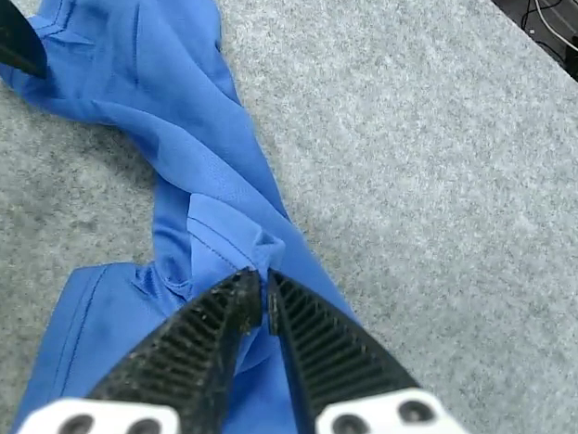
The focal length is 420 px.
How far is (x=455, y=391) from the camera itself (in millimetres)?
257

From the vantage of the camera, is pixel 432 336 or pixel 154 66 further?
pixel 432 336

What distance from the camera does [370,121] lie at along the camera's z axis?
10.26 inches

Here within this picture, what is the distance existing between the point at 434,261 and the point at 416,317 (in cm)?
3.6

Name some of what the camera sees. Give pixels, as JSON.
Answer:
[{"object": "blue shirt", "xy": [206, 153]}]

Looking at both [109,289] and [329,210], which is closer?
[109,289]

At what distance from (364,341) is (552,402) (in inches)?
9.33

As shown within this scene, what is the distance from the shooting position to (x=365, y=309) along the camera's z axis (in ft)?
0.832

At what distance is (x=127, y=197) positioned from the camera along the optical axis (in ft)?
0.784

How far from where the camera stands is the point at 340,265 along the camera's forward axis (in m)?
0.253

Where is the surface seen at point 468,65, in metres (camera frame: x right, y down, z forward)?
(0.114, -0.097, 0.271)

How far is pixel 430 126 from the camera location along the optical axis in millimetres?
265

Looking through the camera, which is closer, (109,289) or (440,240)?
(109,289)

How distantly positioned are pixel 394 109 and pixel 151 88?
0.476 feet

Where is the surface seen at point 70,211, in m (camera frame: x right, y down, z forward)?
(-0.122, -0.003, 0.234)

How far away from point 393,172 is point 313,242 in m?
0.067

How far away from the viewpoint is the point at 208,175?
0.186 meters

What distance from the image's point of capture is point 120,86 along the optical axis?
20.4 cm
